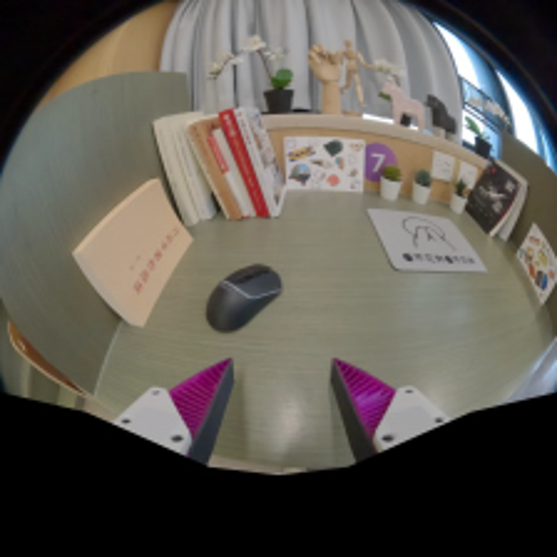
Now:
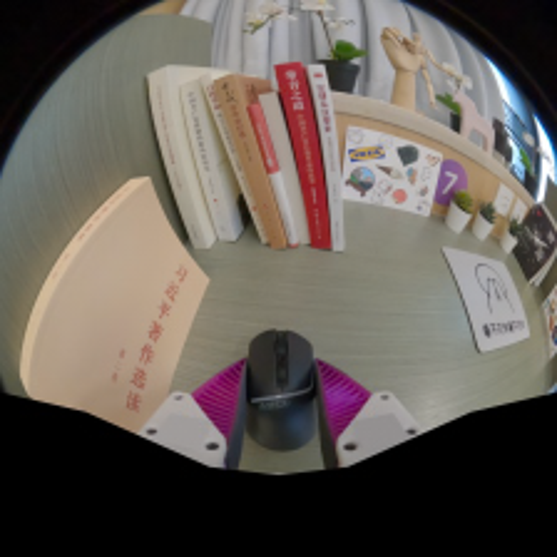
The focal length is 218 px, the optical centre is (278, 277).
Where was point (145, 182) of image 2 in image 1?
[156, 182]
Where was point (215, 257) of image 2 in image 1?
[197, 229]
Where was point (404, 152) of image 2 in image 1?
[330, 147]
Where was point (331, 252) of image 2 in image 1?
[271, 218]
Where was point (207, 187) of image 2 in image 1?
[191, 186]
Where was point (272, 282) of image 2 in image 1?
[229, 236]
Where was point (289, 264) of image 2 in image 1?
[242, 227]
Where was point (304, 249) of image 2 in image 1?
[253, 219]
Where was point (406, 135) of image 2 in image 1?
[330, 133]
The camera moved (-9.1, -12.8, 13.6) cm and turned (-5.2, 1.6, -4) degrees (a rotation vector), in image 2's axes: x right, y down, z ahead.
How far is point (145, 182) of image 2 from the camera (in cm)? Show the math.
Match in image 1: (156, 182)
Lens distortion: too large to triangulate
Estimated depth ≈ 15.2 cm
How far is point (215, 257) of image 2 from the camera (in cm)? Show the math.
Match in image 1: (197, 229)
Lens distortion: too large to triangulate
Estimated depth ≈ 28.5 cm
